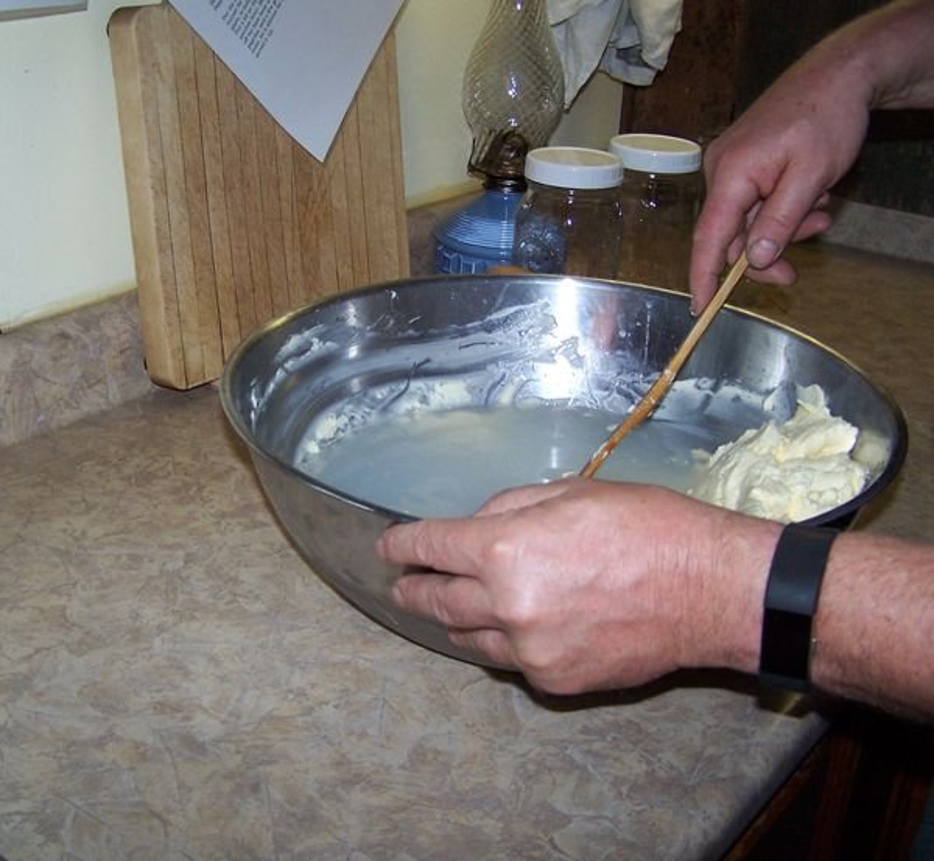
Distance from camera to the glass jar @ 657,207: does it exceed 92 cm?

yes

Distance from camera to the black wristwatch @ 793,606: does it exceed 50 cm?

yes

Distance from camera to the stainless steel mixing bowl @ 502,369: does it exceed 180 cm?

no

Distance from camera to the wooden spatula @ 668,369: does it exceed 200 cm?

no

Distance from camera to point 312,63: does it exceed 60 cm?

yes

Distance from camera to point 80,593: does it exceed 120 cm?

no

